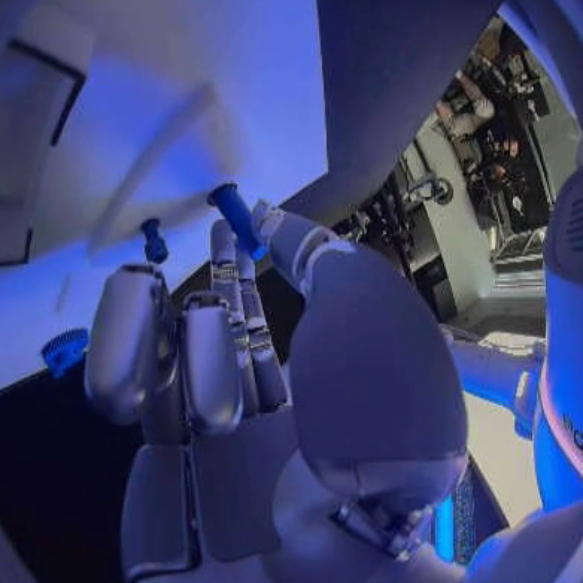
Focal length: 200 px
1. At what distance from the camera does the spot at (240, 175) appear? Give it in cm. No need to be exact.
Approximately 13 centimeters
2. Please give distance of the spot at (155, 152) from the spot at (392, 228). Give it in cm. No need to be exact.
Approximately 59 centimeters
3. Next, the distance between the spot at (319, 136) and the spot at (382, 155). Give it in cm. No need to be exact.
Approximately 18 centimeters
